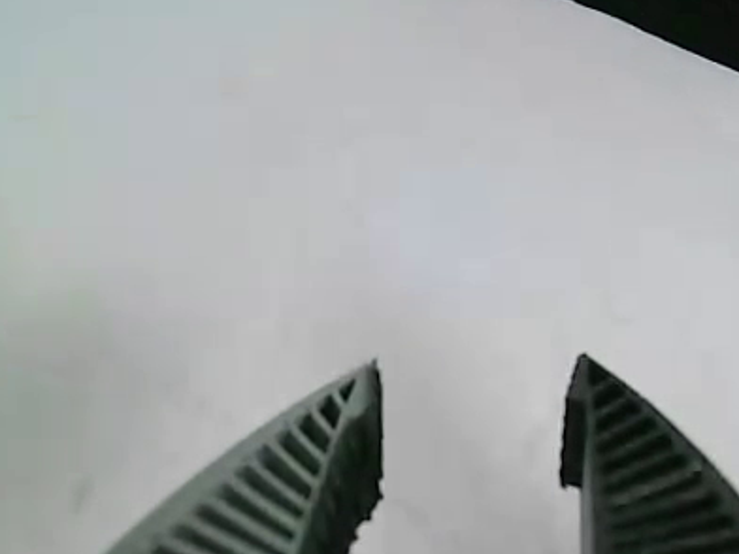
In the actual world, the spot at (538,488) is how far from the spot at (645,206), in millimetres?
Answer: The distance is about 153 millimetres.
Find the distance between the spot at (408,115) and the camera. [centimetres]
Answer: 40.5 centimetres or so.
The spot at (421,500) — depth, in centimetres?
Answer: Maybe 29.3 centimetres.
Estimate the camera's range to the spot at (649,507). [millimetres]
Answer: The camera is 96 millimetres from the spot at (649,507).
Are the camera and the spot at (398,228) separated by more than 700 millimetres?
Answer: No.
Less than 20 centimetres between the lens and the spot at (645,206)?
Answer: No.
